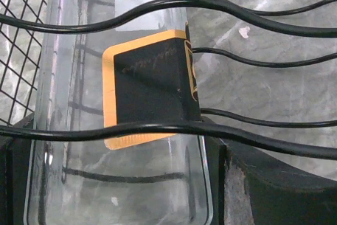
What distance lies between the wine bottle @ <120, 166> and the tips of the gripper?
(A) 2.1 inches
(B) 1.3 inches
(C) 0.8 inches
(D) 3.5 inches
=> B
